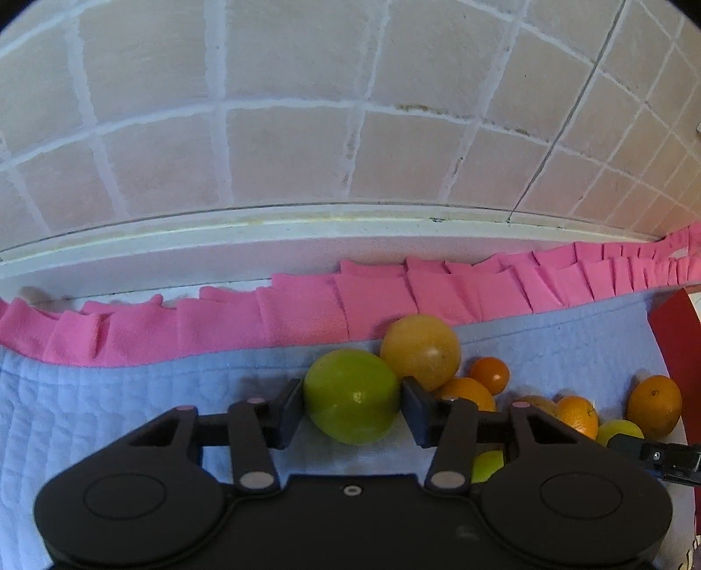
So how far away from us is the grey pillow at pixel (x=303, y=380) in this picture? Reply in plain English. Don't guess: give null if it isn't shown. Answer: null
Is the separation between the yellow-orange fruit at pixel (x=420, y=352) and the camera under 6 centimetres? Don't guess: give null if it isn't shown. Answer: Nope
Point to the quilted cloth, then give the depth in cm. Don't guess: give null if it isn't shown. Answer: (x=130, y=394), 13.6 centimetres
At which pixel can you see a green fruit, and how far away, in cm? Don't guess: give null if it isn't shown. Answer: (x=352, y=396), 12.6 centimetres
